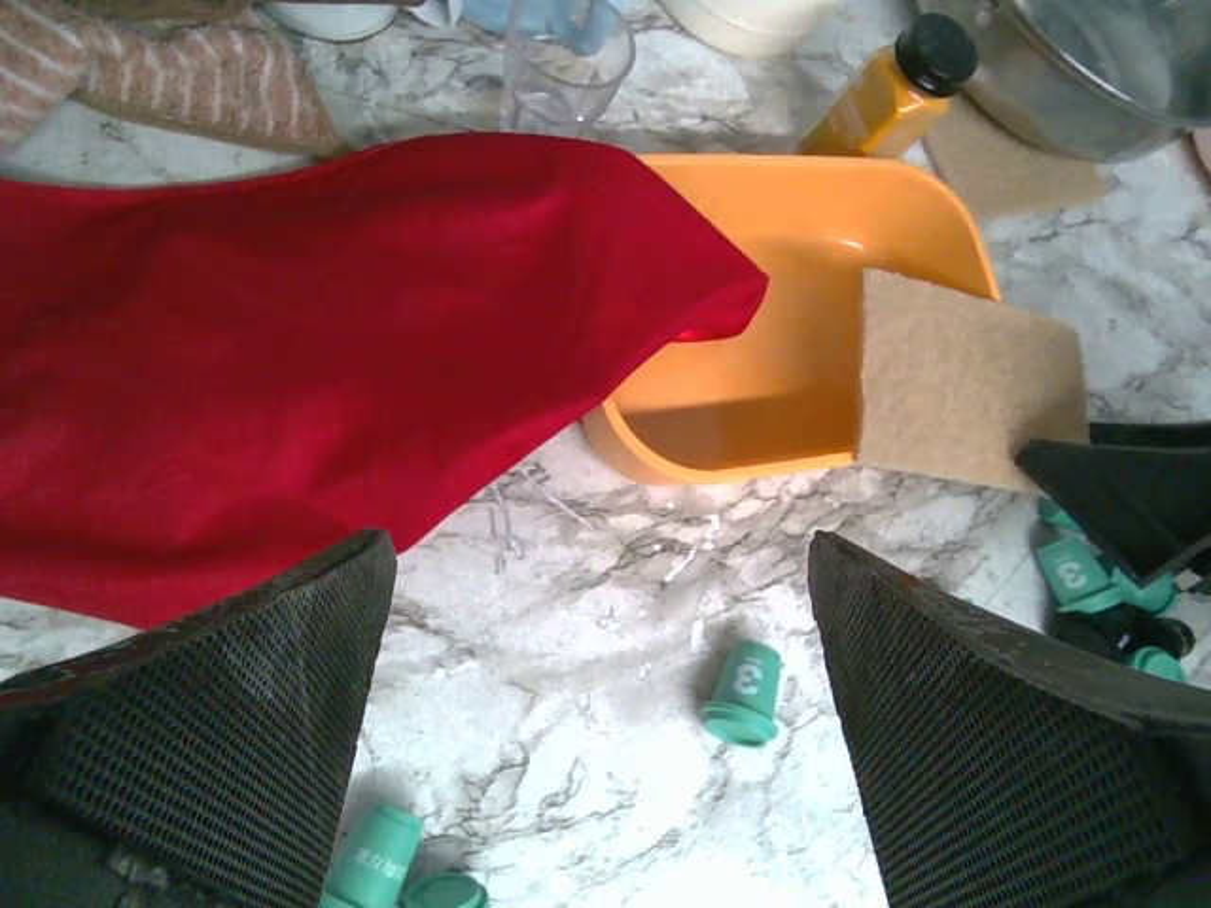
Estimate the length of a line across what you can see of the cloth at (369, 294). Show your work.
Real size ~ 18.7 cm
Edges: (355, 154), (394, 540)
Size in the image = sqrt((394 - 355)**2 + (540 - 154)**2) = 388 px
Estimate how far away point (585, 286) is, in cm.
32.4
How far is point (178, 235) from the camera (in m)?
0.314
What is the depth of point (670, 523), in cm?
38.5
